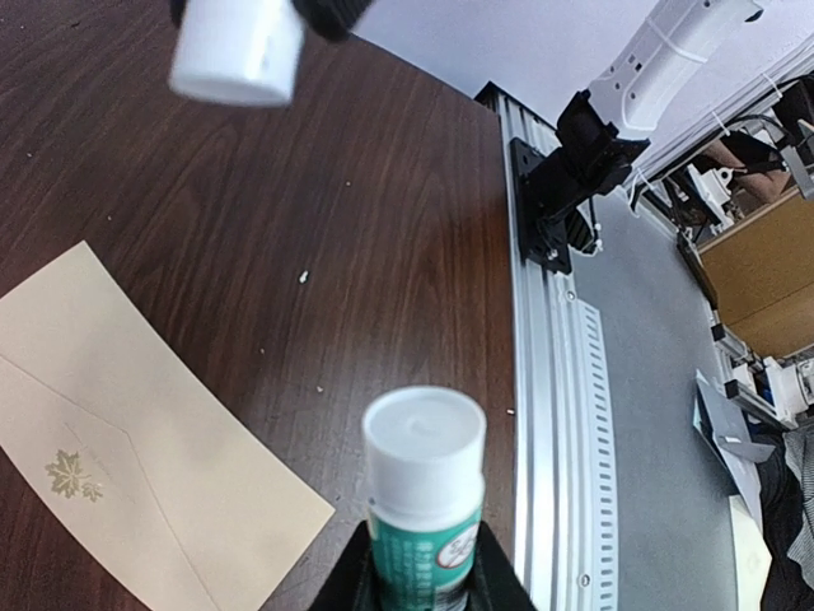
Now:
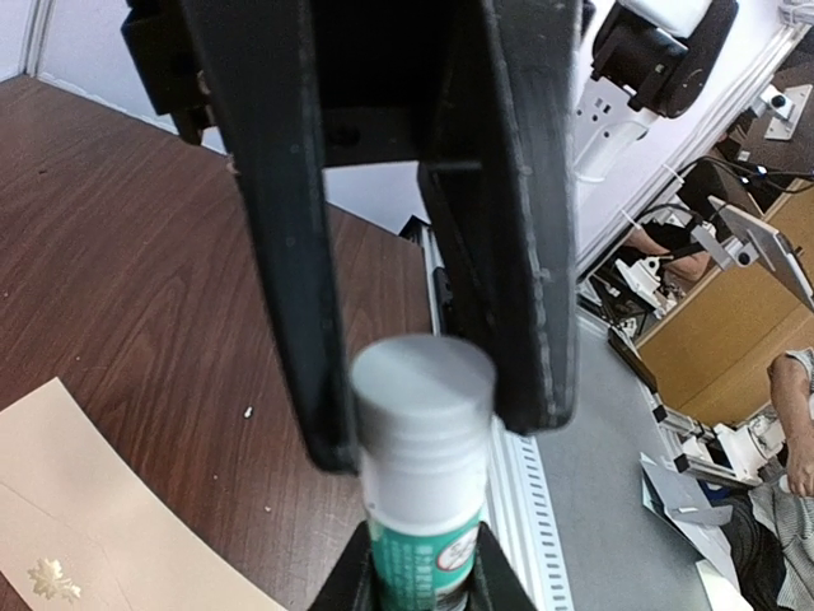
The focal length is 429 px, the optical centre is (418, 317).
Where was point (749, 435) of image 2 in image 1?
[796, 375]
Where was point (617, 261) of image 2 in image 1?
[689, 166]
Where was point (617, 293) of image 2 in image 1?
[685, 198]
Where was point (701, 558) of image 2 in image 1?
[736, 492]
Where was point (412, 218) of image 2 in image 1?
[489, 84]
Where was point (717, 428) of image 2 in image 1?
[767, 360]
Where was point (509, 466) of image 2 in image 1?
[575, 358]
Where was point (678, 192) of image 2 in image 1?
[774, 106]
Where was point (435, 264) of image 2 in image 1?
[512, 134]
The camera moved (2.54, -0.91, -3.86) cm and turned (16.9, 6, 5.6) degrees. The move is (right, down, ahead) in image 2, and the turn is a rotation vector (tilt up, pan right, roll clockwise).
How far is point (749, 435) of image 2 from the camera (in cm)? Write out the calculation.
Match in image 1: (796, 375)
Lens distortion: too large to triangulate
Estimated depth ≈ 75.4 cm
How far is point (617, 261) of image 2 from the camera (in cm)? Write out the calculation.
Match in image 1: (689, 166)
Lens distortion: too large to triangulate
Estimated depth ≈ 132.0 cm
